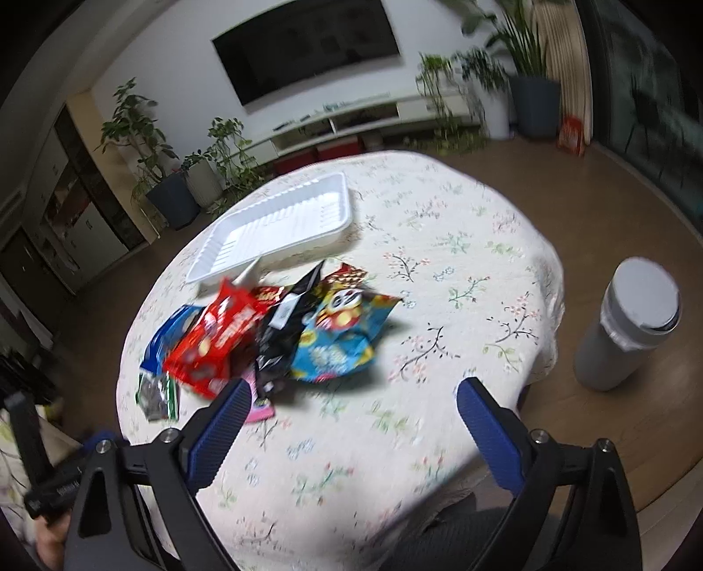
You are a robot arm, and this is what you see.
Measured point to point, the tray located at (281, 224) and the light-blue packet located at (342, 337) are 28.0 centimeters apart.
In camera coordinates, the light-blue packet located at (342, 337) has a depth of 18.6 centimeters.
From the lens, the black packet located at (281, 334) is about 19.6 centimeters away.
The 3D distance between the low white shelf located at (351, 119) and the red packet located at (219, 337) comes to 204.6 centimeters.
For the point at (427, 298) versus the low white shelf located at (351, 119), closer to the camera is the point at (427, 298).
